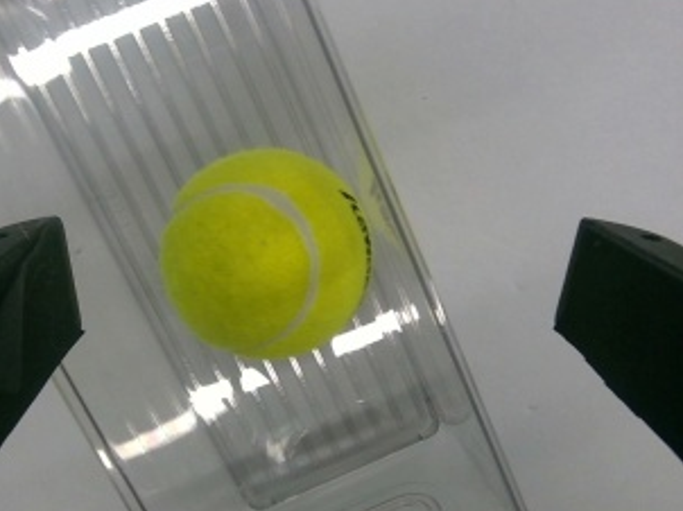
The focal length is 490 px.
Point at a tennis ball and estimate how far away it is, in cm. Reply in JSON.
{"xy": [265, 247], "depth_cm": 13.1}
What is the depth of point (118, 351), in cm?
20.0
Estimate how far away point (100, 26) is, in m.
0.18
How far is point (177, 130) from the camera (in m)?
0.19
